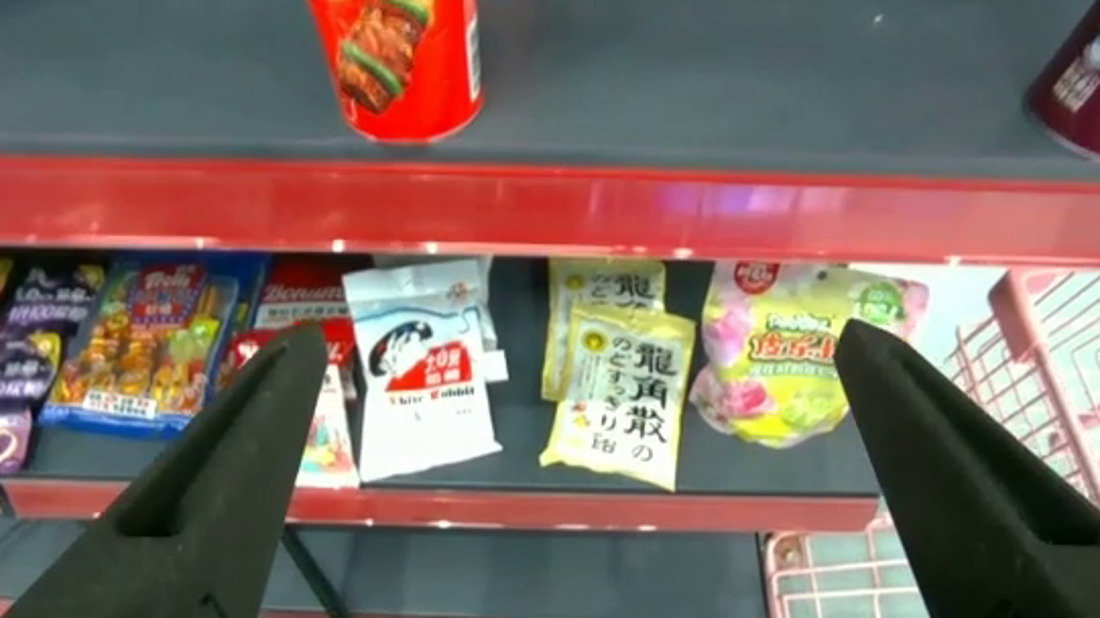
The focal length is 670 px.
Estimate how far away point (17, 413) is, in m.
0.686
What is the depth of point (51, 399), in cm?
67.8
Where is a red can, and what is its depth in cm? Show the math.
Location: (397, 49)
Opposite edges: (330, 71), (478, 71)
Size in pixels = 478 - 330 = 148 px
True size ≈ 6.0 cm
Depth = focal length · true size / size in pixels = 670 · 6.0 / 148 = 27.2 cm
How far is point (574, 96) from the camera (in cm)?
31.1
